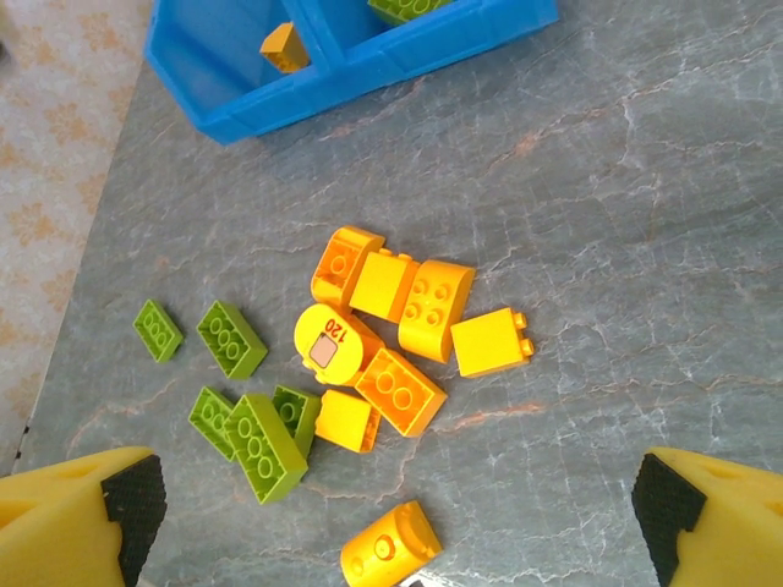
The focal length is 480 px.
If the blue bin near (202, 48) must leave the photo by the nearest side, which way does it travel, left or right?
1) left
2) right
1) left
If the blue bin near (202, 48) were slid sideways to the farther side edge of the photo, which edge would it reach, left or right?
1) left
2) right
2) right
